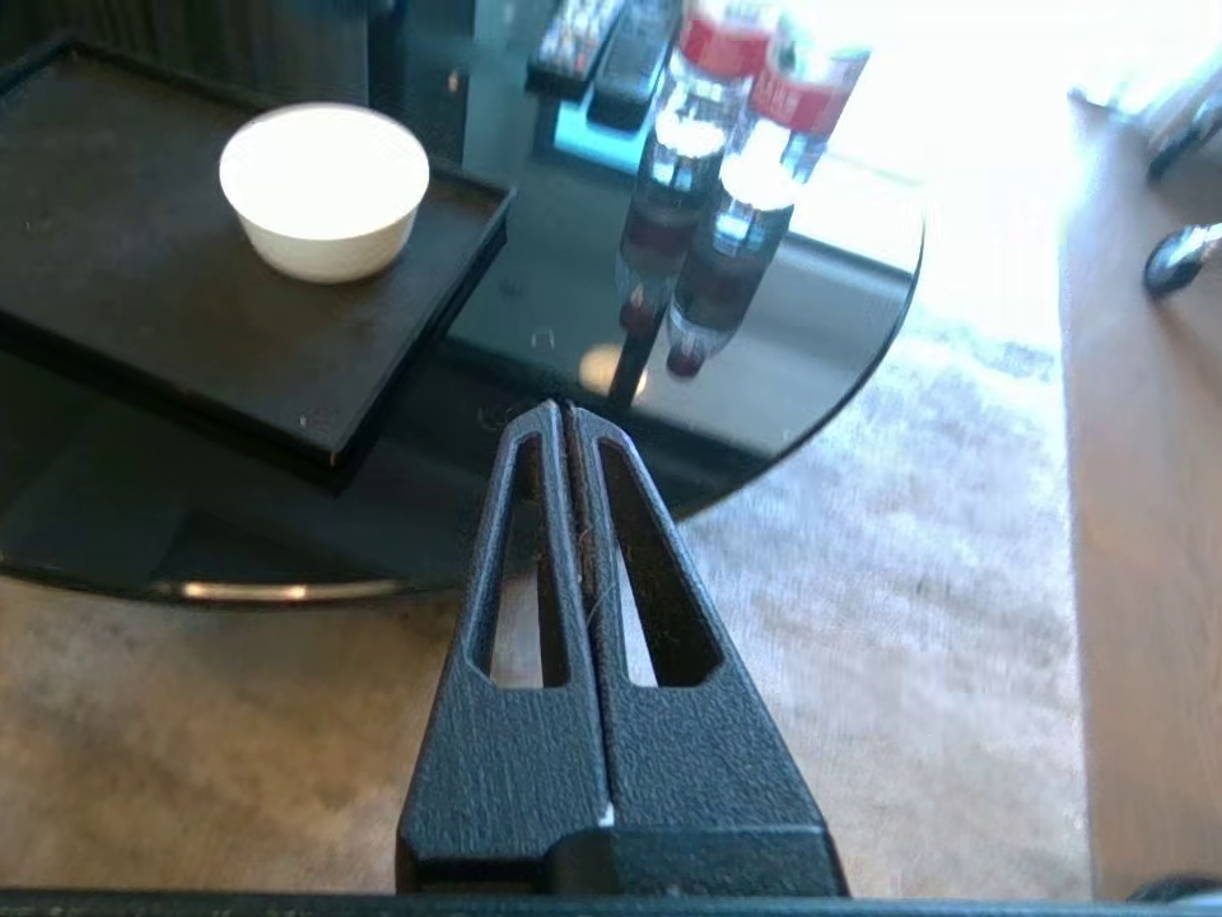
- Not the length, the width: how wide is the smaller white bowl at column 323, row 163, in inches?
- About 4.5 in.
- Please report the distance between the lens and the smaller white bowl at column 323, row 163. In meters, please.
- Approximately 0.506 m.
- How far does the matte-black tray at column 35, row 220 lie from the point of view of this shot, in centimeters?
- Depth: 47.8 cm.
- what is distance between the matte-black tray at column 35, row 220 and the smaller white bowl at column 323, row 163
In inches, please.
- Somewhere around 6.8 in.
